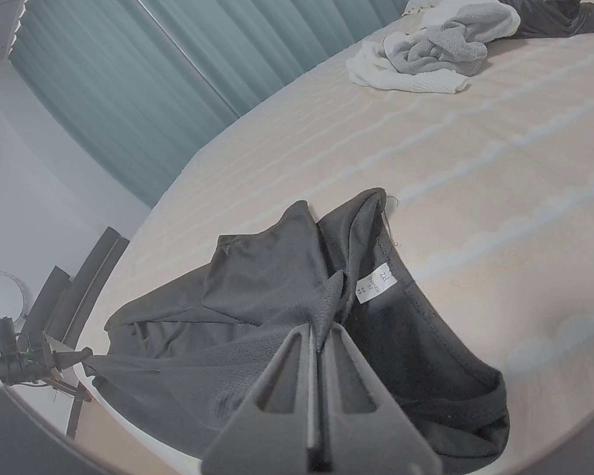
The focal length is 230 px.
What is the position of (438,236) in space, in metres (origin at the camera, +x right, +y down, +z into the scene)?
(0.104, 0.001, 0.150)

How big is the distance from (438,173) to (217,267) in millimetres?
257

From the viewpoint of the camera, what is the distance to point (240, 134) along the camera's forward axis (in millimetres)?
895

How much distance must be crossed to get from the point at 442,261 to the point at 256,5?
1704mm

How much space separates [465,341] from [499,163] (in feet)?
0.480

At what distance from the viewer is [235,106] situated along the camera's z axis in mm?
1503

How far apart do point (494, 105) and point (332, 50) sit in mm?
1461

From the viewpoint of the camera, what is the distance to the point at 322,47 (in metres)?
1.156

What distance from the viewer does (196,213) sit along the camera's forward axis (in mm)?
562

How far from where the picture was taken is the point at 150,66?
1.241 m

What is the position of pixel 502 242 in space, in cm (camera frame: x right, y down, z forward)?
(13.4, 0.7, 11.6)

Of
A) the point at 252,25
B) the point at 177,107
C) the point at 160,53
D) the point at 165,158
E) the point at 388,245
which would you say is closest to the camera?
the point at 388,245

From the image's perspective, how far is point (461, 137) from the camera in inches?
7.10

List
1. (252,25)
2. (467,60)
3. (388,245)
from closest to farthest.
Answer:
(388,245) < (467,60) < (252,25)

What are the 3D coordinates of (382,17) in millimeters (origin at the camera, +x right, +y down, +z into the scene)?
(537, -1389, 980)

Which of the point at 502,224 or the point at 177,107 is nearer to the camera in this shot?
the point at 502,224

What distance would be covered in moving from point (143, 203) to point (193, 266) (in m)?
2.629

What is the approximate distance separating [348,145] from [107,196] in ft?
8.997

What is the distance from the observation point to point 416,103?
0.255 metres

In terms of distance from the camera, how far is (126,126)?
1.609 metres

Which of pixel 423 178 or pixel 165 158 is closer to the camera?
pixel 423 178

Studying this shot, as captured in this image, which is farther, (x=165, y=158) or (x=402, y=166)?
(x=165, y=158)

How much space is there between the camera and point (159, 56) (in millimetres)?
1192
